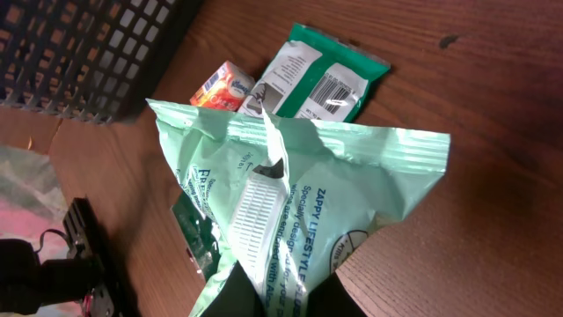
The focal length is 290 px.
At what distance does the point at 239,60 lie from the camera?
0.410m

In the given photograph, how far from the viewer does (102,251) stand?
1.584ft

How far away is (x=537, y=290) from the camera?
180mm

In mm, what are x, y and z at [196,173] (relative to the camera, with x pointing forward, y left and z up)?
(98, 28, -5)

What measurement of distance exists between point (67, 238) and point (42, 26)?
37.6 centimetres

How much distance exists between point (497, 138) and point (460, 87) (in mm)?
51

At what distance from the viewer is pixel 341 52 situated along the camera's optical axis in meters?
0.298

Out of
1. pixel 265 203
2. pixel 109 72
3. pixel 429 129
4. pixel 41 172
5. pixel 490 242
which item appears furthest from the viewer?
pixel 41 172

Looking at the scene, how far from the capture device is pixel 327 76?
0.292m

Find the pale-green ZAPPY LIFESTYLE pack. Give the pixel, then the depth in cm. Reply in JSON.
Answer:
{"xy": [299, 202], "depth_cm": 7.8}

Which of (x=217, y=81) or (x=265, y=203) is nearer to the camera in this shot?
(x=265, y=203)

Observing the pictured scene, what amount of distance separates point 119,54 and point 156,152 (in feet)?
0.559

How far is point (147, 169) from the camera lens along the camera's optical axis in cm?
48.3

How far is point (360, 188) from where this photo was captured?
82 mm

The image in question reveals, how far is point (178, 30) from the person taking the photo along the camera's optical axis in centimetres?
50.8

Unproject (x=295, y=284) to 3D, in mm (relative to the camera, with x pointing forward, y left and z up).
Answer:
(68, -4, -30)

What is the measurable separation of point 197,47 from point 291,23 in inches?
7.71

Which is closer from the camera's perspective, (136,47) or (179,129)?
(179,129)
